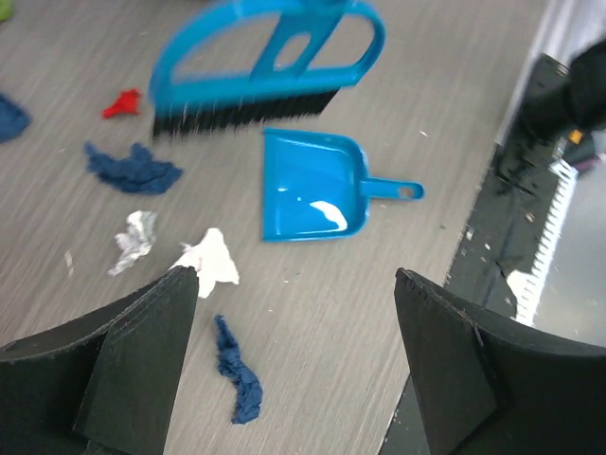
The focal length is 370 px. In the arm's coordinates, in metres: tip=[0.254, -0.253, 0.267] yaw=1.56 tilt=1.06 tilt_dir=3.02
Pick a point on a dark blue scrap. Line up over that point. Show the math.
Dark blue scrap: at (249, 397)
Where the gripper would land: (250, 288)
Error right in the picture ≈ -0.001 m
Error up in the picture ≈ -0.108 m
Picture right, in the arm's axes = (cos(yaw), sin(yaw)) = (cos(1.56), sin(1.56)) = (0.011, 1.000)
Picture up, in the arm's axes = (-sin(yaw), cos(yaw)) = (-1.000, 0.011)
Move = error right × picture right + error up × picture up = -0.001 × (0.011, 1.000) + (-0.108) × (-1.000, 0.011) = (0.108, -0.002) m
Target = tip + move = (0.254, -0.253) + (0.108, -0.002) = (0.362, -0.255) m
Length of the move = √(0.108² + (-0.002)²) = 0.108 m
Lined up before the move (within 0.02 m)? 0.108 ≥ 0.02, so no
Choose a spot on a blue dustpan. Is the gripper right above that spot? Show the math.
Blue dustpan: at (318, 185)
Where the gripper would land: (250, 288)
Error right in the picture ≈ 0.073 m
Error up in the picture ≈ 0.114 m
Picture right, in the arm's axes = (cos(yaw), sin(yaw)) = (cos(1.56), sin(1.56)) = (0.011, 1.000)
Picture up, in the arm's axes = (-sin(yaw), cos(yaw)) = (-1.000, 0.011)
Move = error right × picture right + error up × picture up = 0.073 × (0.011, 1.000) + 0.114 × (-1.000, 0.011) = (-0.113, 0.074) m
Target = tip + move = (0.254, -0.253) + (-0.113, 0.074) = (0.141, -0.179) m
Length of the move = √((-0.113)² + 0.074²) = 0.135 m
Lined up (within 0.02 m)? 0.135 ≥ 0.02, so no
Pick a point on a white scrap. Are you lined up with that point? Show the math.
White scrap: at (135, 242)
Where the gripper would land: (250, 288)
Error right in the picture ≈ -0.112 m
Error up in the picture ≈ 0.043 m
Picture right, in the arm's axes = (cos(yaw), sin(yaw)) = (cos(1.56), sin(1.56)) = (0.011, 1.000)
Picture up, in the arm's axes = (-sin(yaw), cos(yaw)) = (-1.000, 0.011)
Move = error right × picture right + error up × picture up = -0.112 × (0.011, 1.000) + 0.043 × (-1.000, 0.011) = (-0.044, -0.112) m
Target = tip + move = (0.254, -0.253) + (-0.044, -0.112) = (0.210, -0.365) m
Length of the move = √((-0.044)² + (-0.112)²) = 0.120 m
Lined up (within 0.02 m)? 0.120 ≥ 0.02, so no
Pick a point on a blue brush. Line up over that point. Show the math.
Blue brush: at (203, 104)
Where the gripper would land: (250, 288)
Error right in the picture ≈ -0.039 m
Error up in the picture ≈ 0.065 m
Picture right, in the arm's axes = (cos(yaw), sin(yaw)) = (cos(1.56), sin(1.56)) = (0.011, 1.000)
Picture up, in the arm's axes = (-sin(yaw), cos(yaw)) = (-1.000, 0.011)
Move = error right × picture right + error up × picture up = -0.039 × (0.011, 1.000) + 0.065 × (-1.000, 0.011) = (-0.065, -0.038) m
Target = tip + move = (0.254, -0.253) + (-0.065, -0.038) = (0.189, -0.291) m
Length of the move = √((-0.065)² + (-0.038)²) = 0.075 m
Lined up before the move (within 0.02 m)? 0.075 ≥ 0.02, so no
